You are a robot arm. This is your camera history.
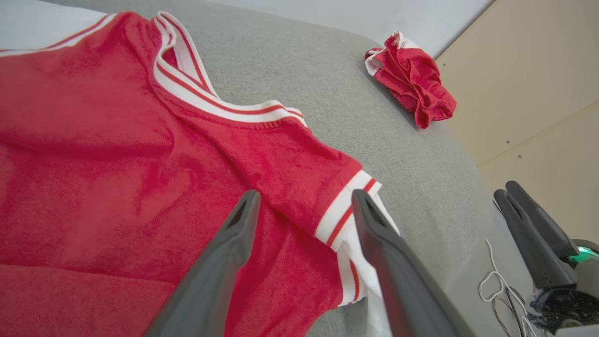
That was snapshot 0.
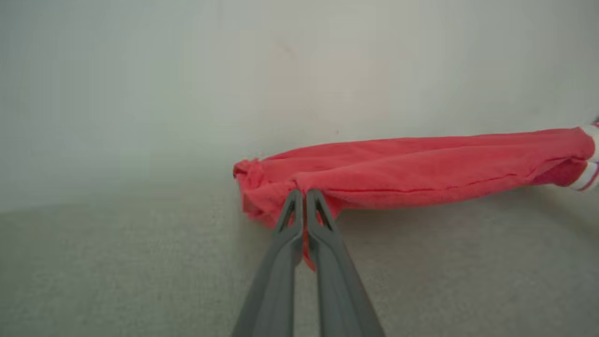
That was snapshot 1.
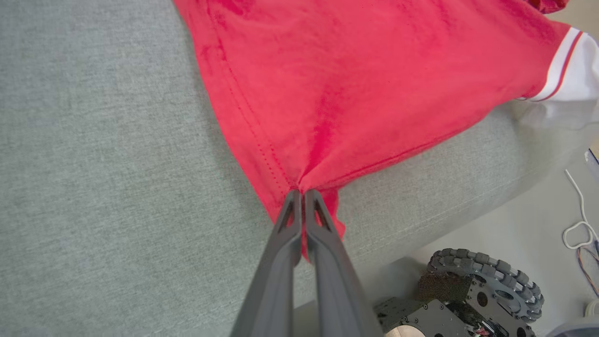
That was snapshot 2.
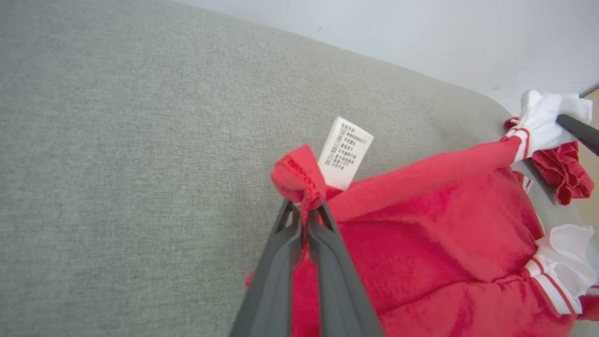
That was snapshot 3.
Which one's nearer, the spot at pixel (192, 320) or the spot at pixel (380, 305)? the spot at pixel (192, 320)
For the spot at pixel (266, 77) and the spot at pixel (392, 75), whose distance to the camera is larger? the spot at pixel (392, 75)
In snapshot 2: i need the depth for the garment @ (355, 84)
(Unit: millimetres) 169 mm
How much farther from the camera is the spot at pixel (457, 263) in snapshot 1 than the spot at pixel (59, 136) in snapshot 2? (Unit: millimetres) 54 mm
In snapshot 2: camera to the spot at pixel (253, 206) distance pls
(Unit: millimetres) 143 mm
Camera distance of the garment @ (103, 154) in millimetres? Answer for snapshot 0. 132 mm
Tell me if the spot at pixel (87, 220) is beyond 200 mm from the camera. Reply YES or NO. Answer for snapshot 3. NO
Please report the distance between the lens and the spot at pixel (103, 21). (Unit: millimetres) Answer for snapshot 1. 277 mm
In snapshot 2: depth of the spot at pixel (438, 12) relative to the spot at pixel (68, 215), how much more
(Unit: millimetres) 84 mm
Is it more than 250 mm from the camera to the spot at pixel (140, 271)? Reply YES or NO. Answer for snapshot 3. NO
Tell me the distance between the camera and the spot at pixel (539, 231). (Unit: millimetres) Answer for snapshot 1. 191 mm
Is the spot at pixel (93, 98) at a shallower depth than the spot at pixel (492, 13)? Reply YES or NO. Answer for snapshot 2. YES
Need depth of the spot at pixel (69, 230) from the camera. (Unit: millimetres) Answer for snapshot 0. 112 mm
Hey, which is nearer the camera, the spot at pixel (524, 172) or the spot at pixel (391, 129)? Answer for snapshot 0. the spot at pixel (391, 129)
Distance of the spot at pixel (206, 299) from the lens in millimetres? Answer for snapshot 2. 134 mm
